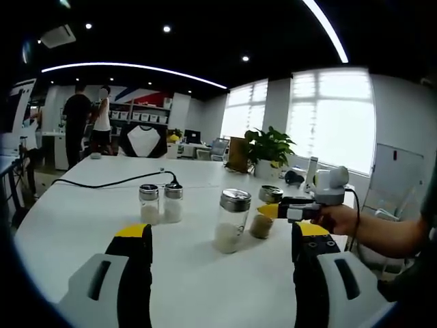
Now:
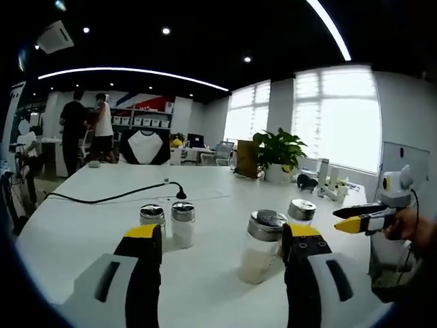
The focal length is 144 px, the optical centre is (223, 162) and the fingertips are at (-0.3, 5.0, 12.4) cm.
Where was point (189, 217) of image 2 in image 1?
[179, 195]
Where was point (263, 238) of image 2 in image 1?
[231, 209]
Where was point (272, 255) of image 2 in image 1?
[239, 226]
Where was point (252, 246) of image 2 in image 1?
[225, 220]
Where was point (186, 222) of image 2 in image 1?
[176, 199]
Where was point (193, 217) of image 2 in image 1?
[181, 195]
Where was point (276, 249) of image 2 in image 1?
[247, 223]
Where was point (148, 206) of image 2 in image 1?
[145, 185]
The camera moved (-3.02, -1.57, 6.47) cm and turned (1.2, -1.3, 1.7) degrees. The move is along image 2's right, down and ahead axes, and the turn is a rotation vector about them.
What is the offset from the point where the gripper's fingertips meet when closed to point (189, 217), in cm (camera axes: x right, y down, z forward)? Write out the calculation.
Match in image 1: (179, 195)
Lens distortion: too large to triangulate
Estimated depth ≈ 23.6 cm
Right of the camera ≈ -5.9 cm
Down from the camera ≈ 9.7 cm
Offset = (right, down, depth) - fingertips = (-5.9, 9.7, 23.6) - (-0.3, 5.0, 12.4) = (-5.6, 4.7, 11.2) cm
If I closed now, would that point be between the fingertips? no
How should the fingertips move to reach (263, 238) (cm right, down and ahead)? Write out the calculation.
Match in image 1: (231, 209)
Lens distortion: too large to triangulate
Estimated depth ≈ 15.3 cm
Right of the camera ≈ 4.9 cm
Down from the camera ≈ 9.3 cm
Offset = (right, down, depth) - fingertips = (4.9, 9.3, 15.3) - (-0.3, 5.0, 12.4) = (5.2, 4.3, 2.9) cm
If I closed now, would that point be between the fingertips? no
